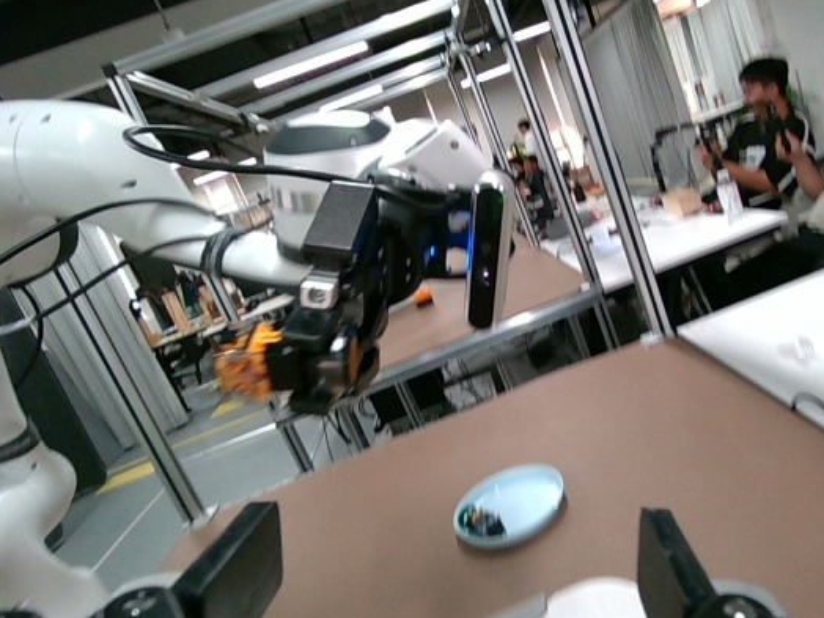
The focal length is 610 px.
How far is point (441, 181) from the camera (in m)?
0.406
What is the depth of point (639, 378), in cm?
124.4
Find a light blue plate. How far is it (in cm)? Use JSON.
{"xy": [524, 496], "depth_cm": 91.5}
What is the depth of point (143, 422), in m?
1.403
